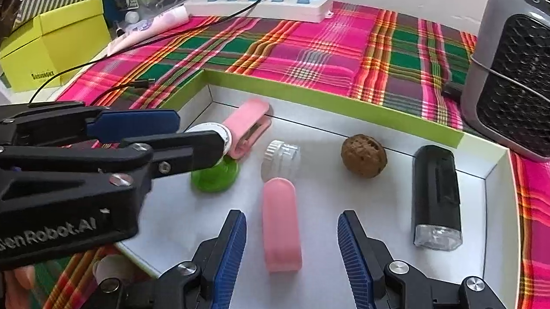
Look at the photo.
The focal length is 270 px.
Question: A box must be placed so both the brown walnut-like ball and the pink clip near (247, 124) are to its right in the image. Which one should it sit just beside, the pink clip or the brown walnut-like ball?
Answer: the pink clip

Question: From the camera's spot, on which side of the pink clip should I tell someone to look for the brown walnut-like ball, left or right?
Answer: right

